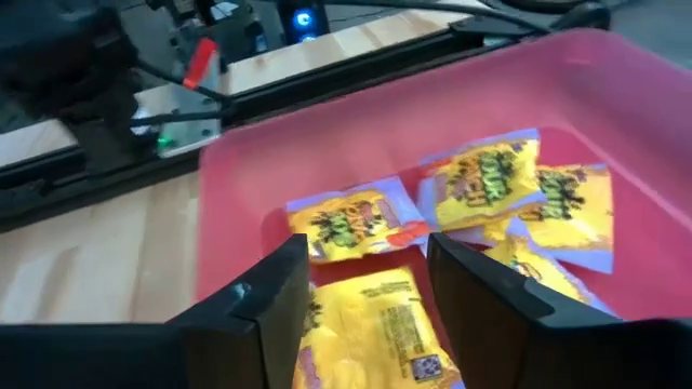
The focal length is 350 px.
**Using the shallow pink plastic bin at 606,76 as the anchor, which vertical direction in the image is the yellow square packet at 373,325? Answer up or down.**
Down.

**hey, in this photo is the shallow pink plastic bin at 606,76 on the left or right side of the yellow square packet at 373,325?**
Right.

